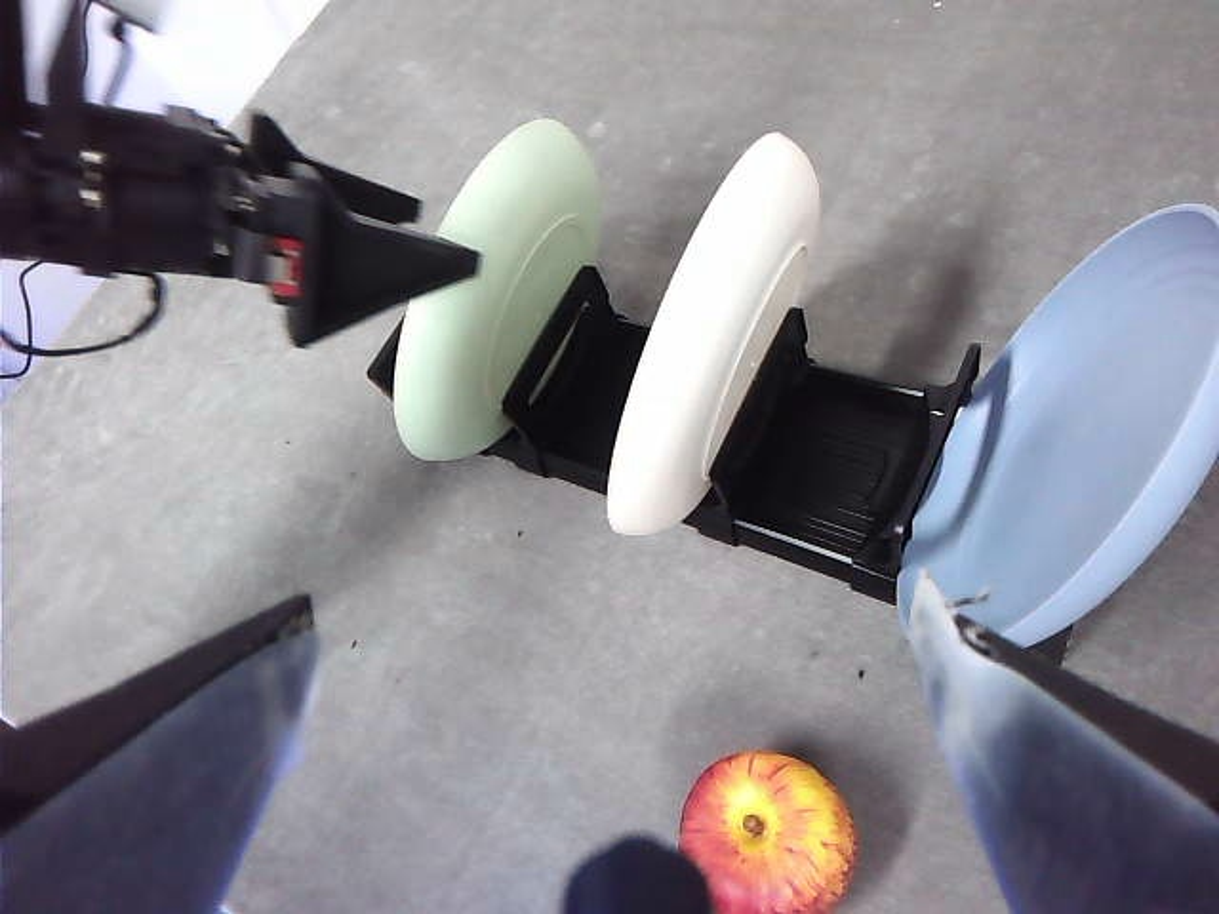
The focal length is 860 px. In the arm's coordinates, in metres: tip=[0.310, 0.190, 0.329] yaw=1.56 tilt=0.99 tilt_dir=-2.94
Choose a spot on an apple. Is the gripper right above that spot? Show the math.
Apple: at (770, 833)
Where the gripper would land: (812, 869)
Offset right in the image ≈ -0.015 m
Offset up in the image ≈ 0.013 m
Image right, in the arm's axes = (cos(yaw), sin(yaw)) = (cos(1.56), sin(1.56)) = (0.011, 1.000)
Image up, in the arm's axes = (-sin(yaw), cos(yaw)) = (-1.000, 0.011)
Move = offset right × image right + offset up × image up = -0.015 × (0.011, 1.000) + 0.013 × (-1.000, 0.011) = (-0.013, -0.015) m
New position = tip + move = (0.310, 0.190) + (-0.013, -0.015) = (0.297, 0.175) m
Length of the move = √((-0.013)² + (-0.015)²) = 0.01985 m
Lined up (within 0.02 m)? 0.01985 < 0.02, so yes
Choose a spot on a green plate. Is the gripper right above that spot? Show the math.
Green plate: at (503, 286)
Where the gripper would land: (812, 869)
Offset right in the image ≈ -0.109 m
Offset up in the image ≈ 0.247 m
Image right, in the arm's axes = (cos(yaw), sin(yaw)) = (cos(1.56), sin(1.56)) = (0.011, 1.000)
Image up, in the arm's axes = (-sin(yaw), cos(yaw)) = (-1.000, 0.011)
Move = offset right × image right + offset up × image up = -0.109 × (0.011, 1.000) + 0.247 × (-1.000, 0.011) = (-0.248, -0.106) m
New position = tip + move = (0.310, 0.190) + (-0.248, -0.106) = (0.062, 0.084) m
Length of the move = √((-0.248)² + (-0.106)²) = 0.270 m
Lined up (within 0.02 m)? 0.270 ≥ 0.02, so no
